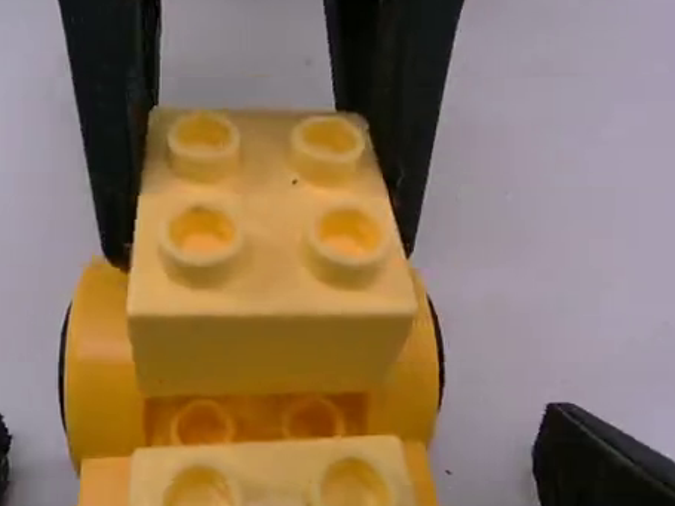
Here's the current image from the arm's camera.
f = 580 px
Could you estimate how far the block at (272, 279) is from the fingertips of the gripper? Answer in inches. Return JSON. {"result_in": 1.6}
